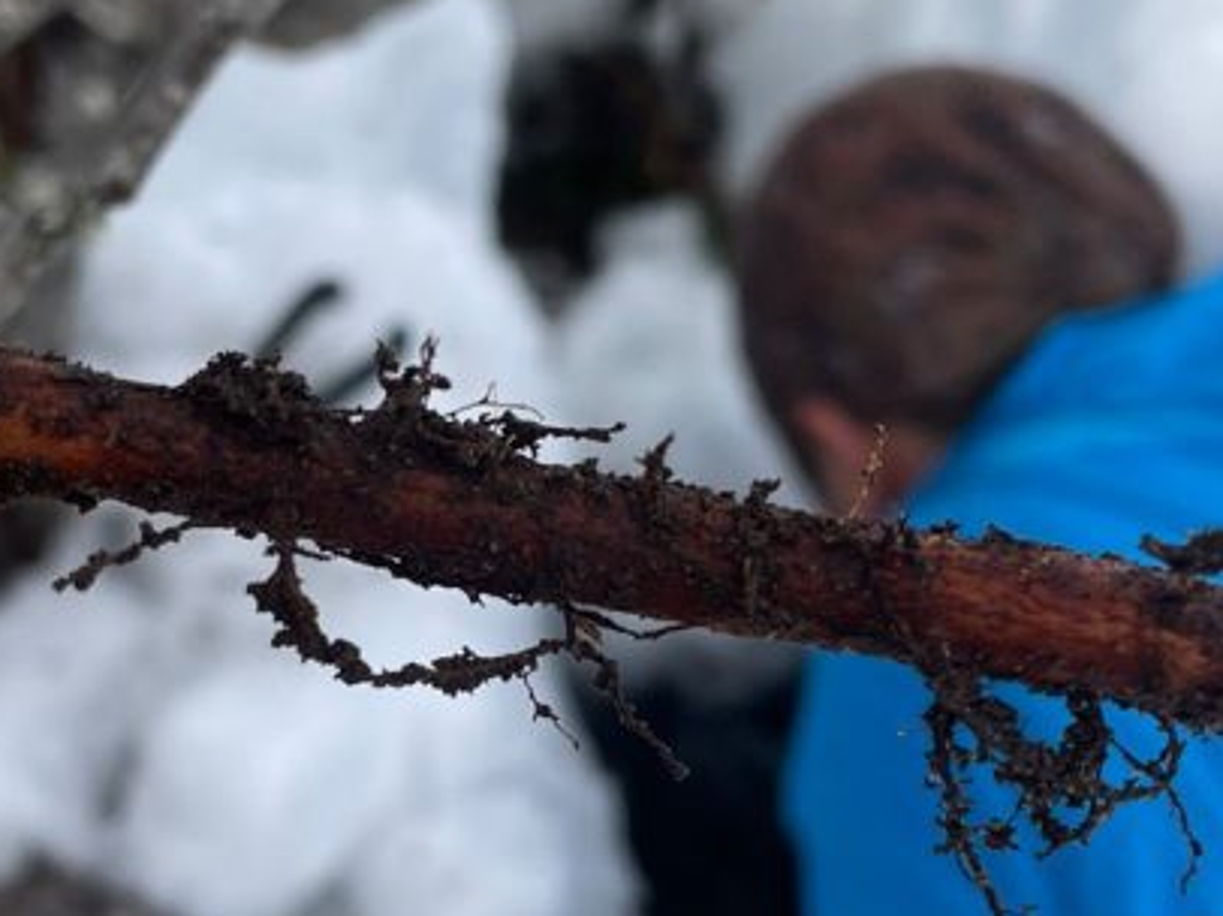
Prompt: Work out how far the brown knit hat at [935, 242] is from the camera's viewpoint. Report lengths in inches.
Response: 41 in.

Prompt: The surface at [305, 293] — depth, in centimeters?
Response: 110 cm.

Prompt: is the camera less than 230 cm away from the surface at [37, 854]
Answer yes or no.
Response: Yes.

